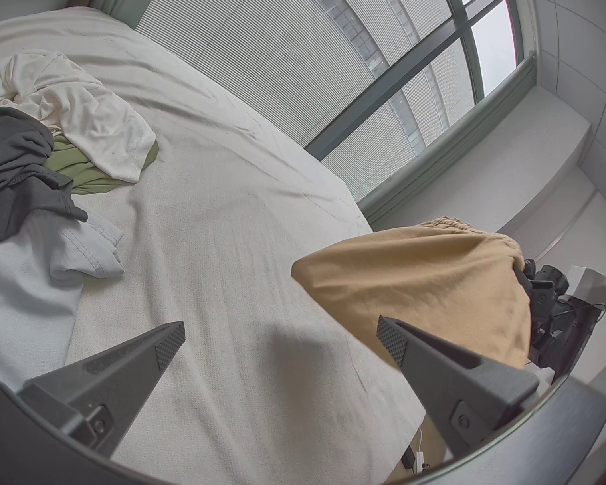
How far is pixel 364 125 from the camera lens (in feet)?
4.214

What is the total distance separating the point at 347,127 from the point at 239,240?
1.266m

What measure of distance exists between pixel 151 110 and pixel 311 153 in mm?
1223

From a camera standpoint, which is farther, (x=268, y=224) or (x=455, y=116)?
(x=455, y=116)

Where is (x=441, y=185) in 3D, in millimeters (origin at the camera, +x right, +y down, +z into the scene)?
(1371, -516, 1795)

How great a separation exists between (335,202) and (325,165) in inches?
24.04

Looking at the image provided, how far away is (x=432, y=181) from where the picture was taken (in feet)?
5.926

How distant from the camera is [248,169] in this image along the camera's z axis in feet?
1.590

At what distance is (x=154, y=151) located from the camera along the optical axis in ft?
0.858

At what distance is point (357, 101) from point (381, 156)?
49.3cm

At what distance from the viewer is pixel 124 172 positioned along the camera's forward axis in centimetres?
20.0

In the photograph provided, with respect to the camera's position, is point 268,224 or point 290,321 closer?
point 290,321

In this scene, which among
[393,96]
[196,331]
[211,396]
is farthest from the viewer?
[393,96]

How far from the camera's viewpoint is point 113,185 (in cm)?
19.0

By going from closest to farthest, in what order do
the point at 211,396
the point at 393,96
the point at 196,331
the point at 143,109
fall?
the point at 211,396, the point at 196,331, the point at 143,109, the point at 393,96

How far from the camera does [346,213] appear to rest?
101.2 centimetres

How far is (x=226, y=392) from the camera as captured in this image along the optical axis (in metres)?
0.185

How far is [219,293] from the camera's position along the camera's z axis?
25.1cm

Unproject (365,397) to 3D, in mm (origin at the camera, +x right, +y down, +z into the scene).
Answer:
(124, 296, 344)

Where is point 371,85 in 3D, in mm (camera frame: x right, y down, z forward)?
(501, -1049, 1151)

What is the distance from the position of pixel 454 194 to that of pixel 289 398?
7.161 feet

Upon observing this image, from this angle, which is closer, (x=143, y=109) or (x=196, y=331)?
(x=196, y=331)

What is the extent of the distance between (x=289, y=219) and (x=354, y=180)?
4.376 feet
